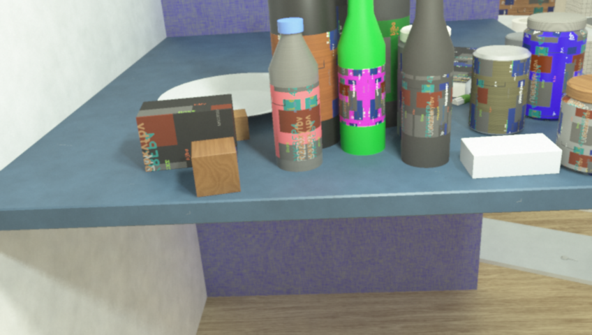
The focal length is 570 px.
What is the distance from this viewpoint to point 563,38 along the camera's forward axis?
0.762 meters

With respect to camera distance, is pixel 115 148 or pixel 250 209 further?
pixel 115 148

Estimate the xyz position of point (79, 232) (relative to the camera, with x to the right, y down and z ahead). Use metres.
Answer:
(-0.385, 0.116, 1.015)

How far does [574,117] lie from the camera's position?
25.04 inches

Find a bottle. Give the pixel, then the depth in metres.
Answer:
(295, 100), 0.674 metres

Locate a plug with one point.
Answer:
(461, 100)

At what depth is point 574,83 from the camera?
0.645m

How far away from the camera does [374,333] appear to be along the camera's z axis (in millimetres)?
1756

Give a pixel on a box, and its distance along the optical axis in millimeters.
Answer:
(181, 128), 723 millimeters

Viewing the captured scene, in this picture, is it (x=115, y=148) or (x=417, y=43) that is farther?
(x=115, y=148)

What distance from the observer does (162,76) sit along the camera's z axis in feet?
3.947

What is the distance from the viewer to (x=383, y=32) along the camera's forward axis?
77.8 centimetres

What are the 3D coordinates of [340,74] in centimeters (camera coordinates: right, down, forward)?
(5.6, -11.8, 72.2)

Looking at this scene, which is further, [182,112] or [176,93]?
[176,93]

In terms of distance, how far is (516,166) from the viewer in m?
0.656

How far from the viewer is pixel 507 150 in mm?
657

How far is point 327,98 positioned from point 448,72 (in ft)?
0.547

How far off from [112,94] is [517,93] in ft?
2.414

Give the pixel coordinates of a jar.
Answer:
(553, 60)

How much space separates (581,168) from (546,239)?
5.401 feet

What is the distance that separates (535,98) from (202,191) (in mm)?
489
